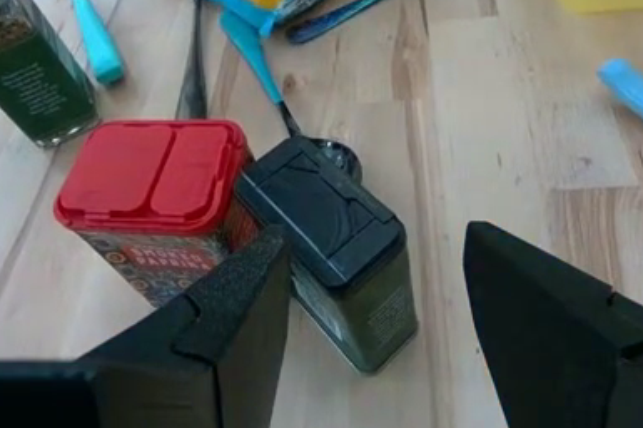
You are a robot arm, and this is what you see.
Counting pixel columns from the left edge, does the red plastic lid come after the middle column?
no
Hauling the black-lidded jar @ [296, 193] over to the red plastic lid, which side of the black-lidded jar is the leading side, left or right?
left
